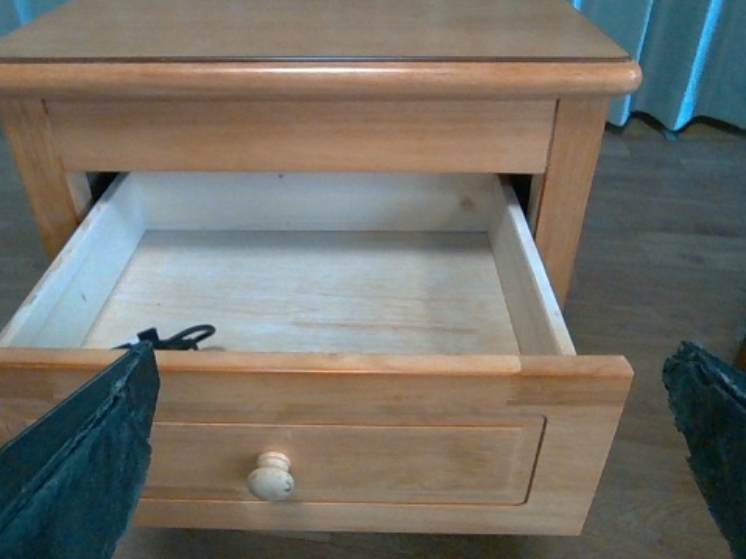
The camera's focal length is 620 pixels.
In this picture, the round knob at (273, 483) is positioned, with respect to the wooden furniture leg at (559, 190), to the left.
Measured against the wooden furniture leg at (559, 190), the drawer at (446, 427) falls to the left in the image.
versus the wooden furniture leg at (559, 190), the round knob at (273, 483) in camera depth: closer
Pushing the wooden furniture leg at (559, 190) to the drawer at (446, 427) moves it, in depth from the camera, closer
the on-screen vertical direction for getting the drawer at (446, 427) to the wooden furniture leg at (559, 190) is up
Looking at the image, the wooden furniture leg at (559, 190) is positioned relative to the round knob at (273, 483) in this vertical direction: up.
